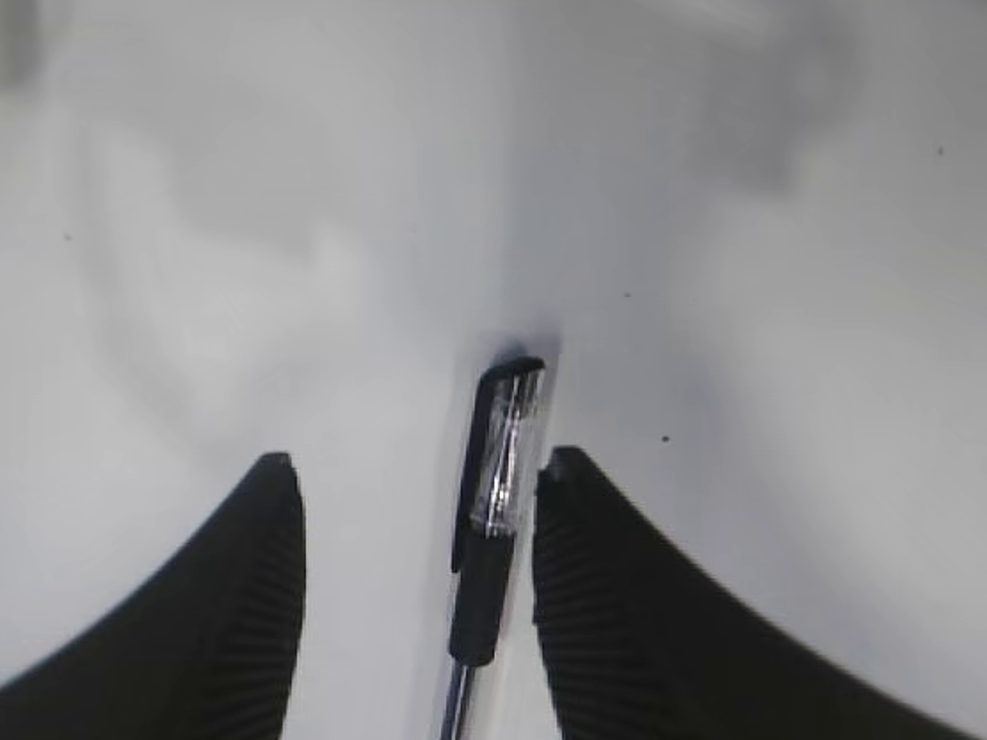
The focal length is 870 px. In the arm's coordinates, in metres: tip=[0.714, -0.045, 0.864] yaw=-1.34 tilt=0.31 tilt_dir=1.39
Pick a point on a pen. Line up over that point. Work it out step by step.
Pen: at (502, 431)
Spot straight below the gripper: (492, 328)
Offset right in the image ≈ 0.005 m
Offset up in the image ≈ -0.020 m
Image right, in the arm's axes = (cos(yaw), sin(yaw)) = (cos(-1.34), sin(-1.34)) = (0.229, -0.973)
Image up, in the arm's axes = (-sin(yaw), cos(yaw)) = (0.973, 0.229)
Move = offset right × image right + offset up × image up = 0.005 × (0.229, -0.973) + (-0.020) × (0.973, 0.229) = (-0.018, -0.009) m
Goal = tip + move = (0.714, -0.045) + (-0.018, -0.009) = (0.696, -0.054) m
Length of the move = √((-0.018)² + (-0.009)²) = 0.02012 m
Lined up already (within 0.02 m)? 0.02012 ≥ 0.02, so no
